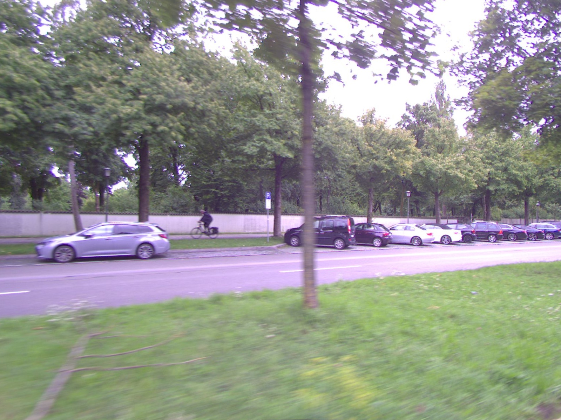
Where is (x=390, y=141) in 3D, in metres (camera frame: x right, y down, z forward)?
(8.30, -4.94, 25.44)

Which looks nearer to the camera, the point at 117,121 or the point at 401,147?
the point at 117,121

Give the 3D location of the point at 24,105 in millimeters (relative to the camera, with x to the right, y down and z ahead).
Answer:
(-9710, -3822, 13843)

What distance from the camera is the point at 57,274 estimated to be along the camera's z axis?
9411 mm

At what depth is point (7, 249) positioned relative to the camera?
14.3 meters

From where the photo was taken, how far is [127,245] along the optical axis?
46.0 ft

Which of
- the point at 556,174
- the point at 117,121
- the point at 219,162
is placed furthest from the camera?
the point at 556,174

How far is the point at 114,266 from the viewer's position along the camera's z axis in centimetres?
1104

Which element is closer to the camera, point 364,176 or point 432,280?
point 432,280

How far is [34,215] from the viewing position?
2547 cm

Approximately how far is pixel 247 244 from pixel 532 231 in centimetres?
2653

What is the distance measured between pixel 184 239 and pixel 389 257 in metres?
11.1

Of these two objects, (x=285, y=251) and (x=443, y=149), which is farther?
(x=443, y=149)

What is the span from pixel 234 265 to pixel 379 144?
18.4 meters

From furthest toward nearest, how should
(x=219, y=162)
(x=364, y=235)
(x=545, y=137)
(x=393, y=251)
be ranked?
1. (x=219, y=162)
2. (x=364, y=235)
3. (x=393, y=251)
4. (x=545, y=137)

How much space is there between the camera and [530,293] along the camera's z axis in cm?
558

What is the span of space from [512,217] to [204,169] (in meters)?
52.2

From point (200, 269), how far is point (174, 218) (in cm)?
2077

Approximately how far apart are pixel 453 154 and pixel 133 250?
963 inches

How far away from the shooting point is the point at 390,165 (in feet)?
77.8

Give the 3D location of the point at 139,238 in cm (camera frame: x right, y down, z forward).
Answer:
(-562, 110, 1416)

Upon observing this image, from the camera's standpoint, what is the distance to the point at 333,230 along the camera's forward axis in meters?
19.4

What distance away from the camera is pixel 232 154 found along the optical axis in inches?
830
